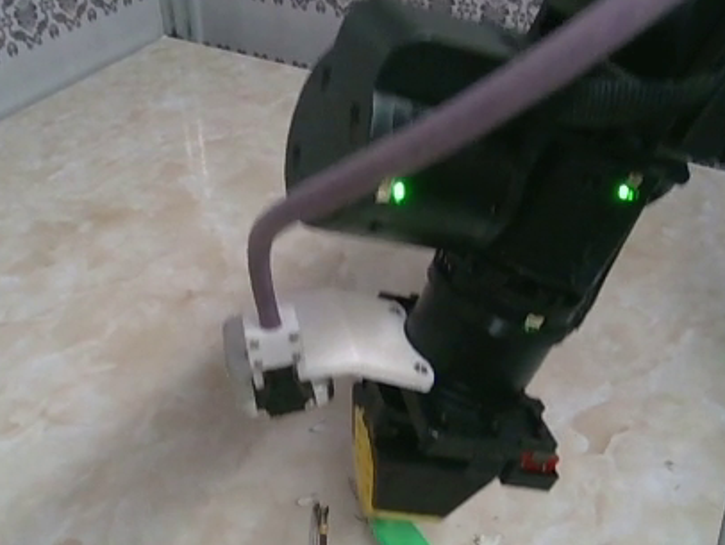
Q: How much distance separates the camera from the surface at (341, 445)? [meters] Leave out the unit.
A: 0.399
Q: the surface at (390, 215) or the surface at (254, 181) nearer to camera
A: surface at (390, 215)
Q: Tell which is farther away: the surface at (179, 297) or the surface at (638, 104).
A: surface at (179, 297)
